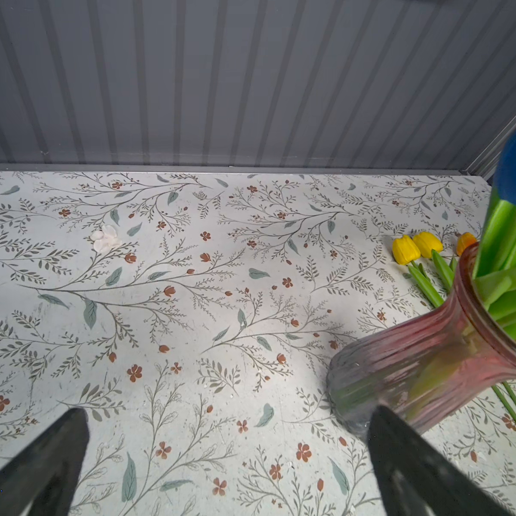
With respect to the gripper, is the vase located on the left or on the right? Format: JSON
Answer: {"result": "right"}
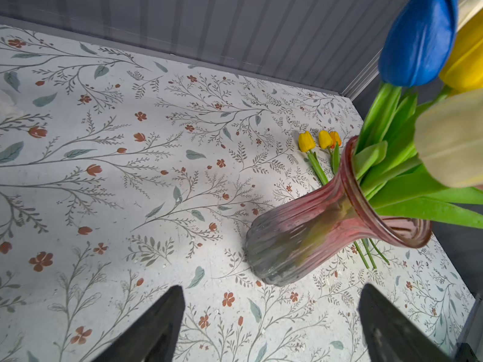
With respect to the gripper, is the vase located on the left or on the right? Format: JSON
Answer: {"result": "right"}
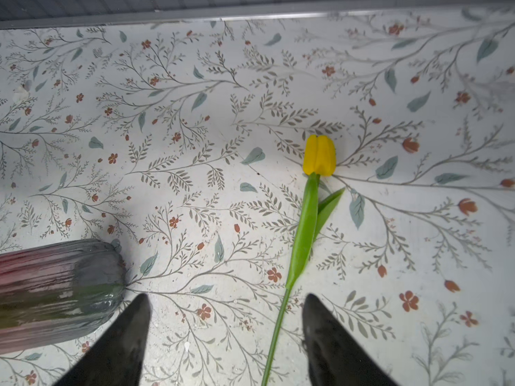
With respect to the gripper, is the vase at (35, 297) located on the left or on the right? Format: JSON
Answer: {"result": "left"}
